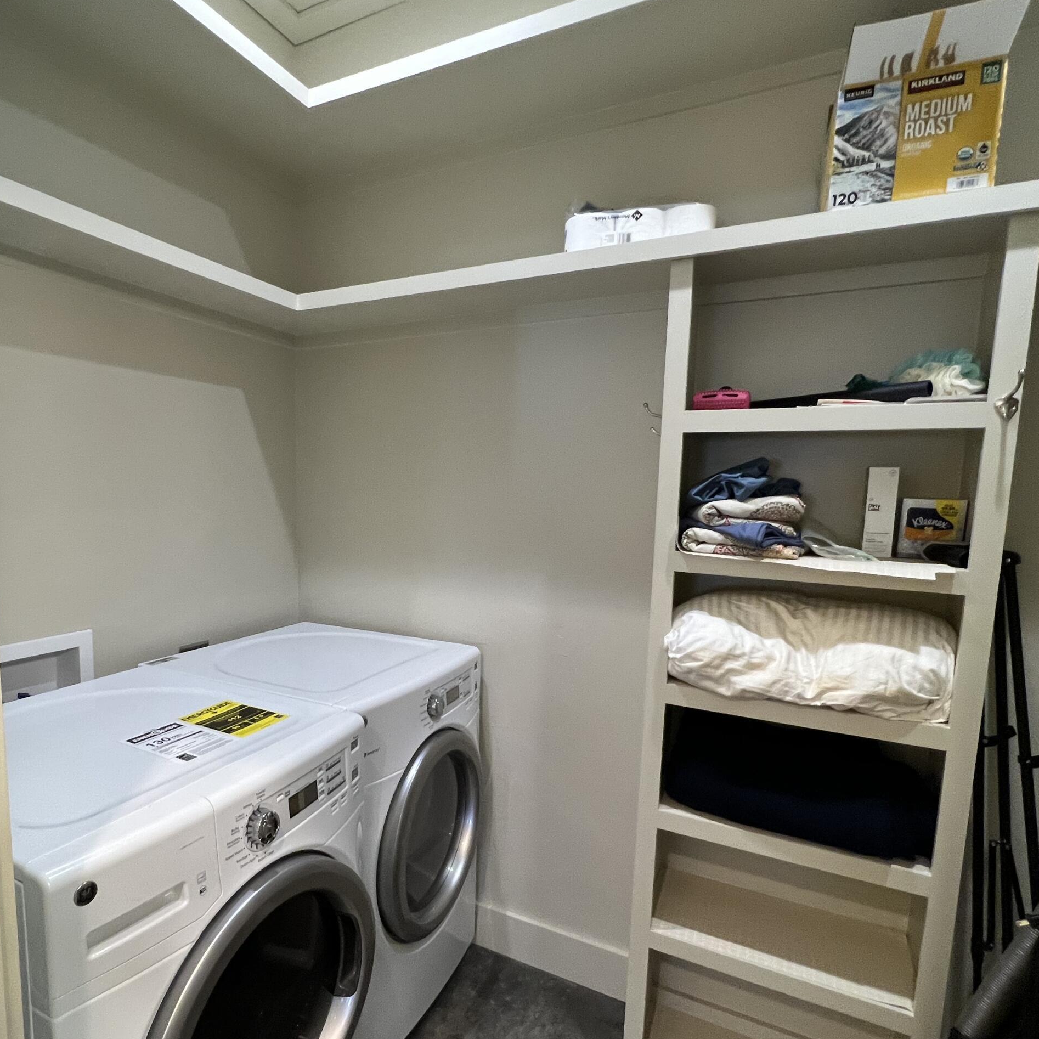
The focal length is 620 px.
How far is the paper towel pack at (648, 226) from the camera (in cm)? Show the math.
Edge pixels: (565, 230), (714, 210)
True size ≈ 36.3 cm
Size in pixels = √((714 − 565)² + (230 − 210)²) = 150 px
Depth = focal length × true size / size in pixels = 620 × 36.3 / 150 = 150.0 cm
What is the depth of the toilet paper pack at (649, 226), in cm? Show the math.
Edge pixels: (565, 232), (715, 213)
True size ≈ 36.4 cm
Size in pixels = √((715 − 565)² + (232 − 213)²) = 151 px
Depth = focal length × true size / size in pixels = 620 × 36.4 / 151 = 149.5 cm
